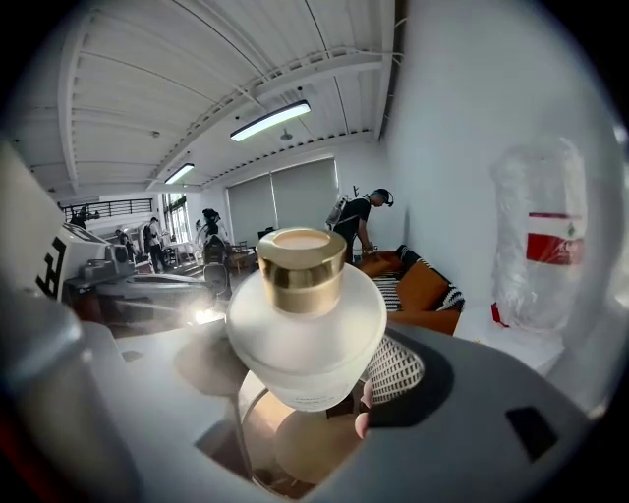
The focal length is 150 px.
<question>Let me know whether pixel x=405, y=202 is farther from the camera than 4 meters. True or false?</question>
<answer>False</answer>
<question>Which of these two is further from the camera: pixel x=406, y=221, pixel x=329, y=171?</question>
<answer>Pixel x=329, y=171</answer>
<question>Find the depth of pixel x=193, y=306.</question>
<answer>Approximately 0.10 meters</answer>
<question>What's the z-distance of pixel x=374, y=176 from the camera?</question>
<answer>Approximately 2.74 meters</answer>
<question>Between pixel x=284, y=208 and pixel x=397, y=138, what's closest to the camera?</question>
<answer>Pixel x=397, y=138</answer>
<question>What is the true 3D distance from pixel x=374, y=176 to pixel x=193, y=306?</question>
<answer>Approximately 3.32 meters</answer>
